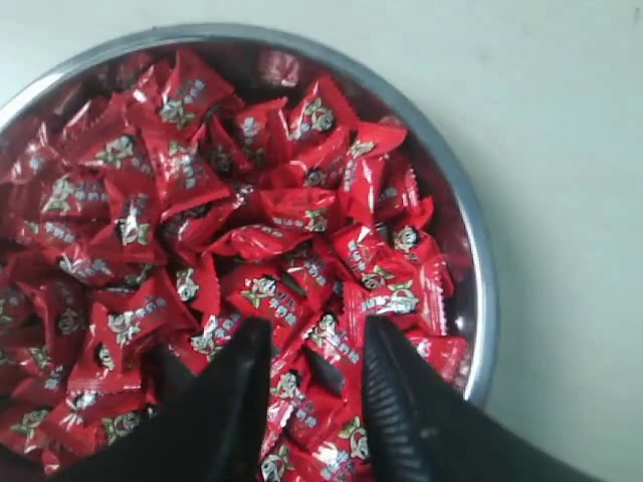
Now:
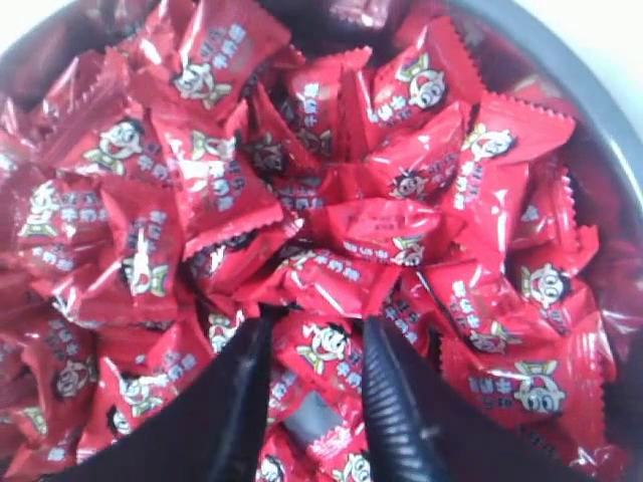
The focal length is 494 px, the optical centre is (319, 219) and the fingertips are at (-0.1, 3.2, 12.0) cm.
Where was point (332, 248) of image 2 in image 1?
[265, 222]
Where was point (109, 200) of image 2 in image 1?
[109, 184]
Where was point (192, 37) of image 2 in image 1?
[170, 85]
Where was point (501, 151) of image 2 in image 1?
[368, 150]
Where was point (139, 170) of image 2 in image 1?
[131, 166]
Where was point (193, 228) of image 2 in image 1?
[167, 201]
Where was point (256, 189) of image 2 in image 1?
[212, 175]
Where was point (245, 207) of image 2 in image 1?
[204, 186]
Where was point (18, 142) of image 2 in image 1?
[47, 150]
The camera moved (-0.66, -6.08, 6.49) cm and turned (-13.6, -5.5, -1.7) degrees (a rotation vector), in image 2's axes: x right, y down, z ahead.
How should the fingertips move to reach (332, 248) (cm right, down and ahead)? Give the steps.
In image 1: (265, 222)
Lens distortion: small
Without the rotation = (265, 222) rotated by (13.6, 5.5, 1.7) degrees = (314, 102)
Parallax in y = 102 - 248 = -146 px
Pixels from centre = 102 - 219 = -117 px
Depth = (focal length · move down - pixels from centre · move ahead) / parallax = (494 · (-6.08) - (-117) · 6.49) / (-146) = (-3003.52 - (-759.33)) / (-146) = -2244.19 / (-146) = 15.4 cm
Right of the camera = (x - centre x) · depth / focal length = (332 - 319) · 15.4 / 494 = 0.4 cm
Down from the camera = (y - centre y) · depth / focal length = (248 - 219) · 15.4 / 494 = 0.9 cm
Offset = (right, down, depth) - fingertips = (0.4, 0.9, 15.4) - (-0.1, 3.2, 12.0) = (0.5, -2.3, 3.4) cm
Between the fingers? no
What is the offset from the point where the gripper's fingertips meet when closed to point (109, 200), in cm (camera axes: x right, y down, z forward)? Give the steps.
In image 1: (109, 184)
Lens distortion: small
Without the rotation = (109, 184) rotated by (13.6, 5.5, 1.7) degrees = (158, 60)
Parallax in y = 60 - 200 = -140 px
Pixels from centre = 60 - 219 = -159 px
Depth = (focal length · move down - pixels from centre · move ahead) / parallax = (494 · (-6.08) - (-159) · 6.49) / (-140) = (-3003.52 - (-1031.91)) / (-140) = -1971.61 / (-140) = 14.1 cm
Right of the camera = (x - centre x) · depth / focal length = (109 - 319) · 14.1 / 494 = -6.0 cm
Down from the camera = (y - centre y) · depth / focal length = (200 - 219) · 14.1 / 494 = -0.5 cm
Offset = (right, down, depth) - fingertips = (-6.0, -0.5, 14.1) - (-0.1, 3.2, 12.0) = (-5.9, -3.7, 2.1) cm
Between the fingers? no
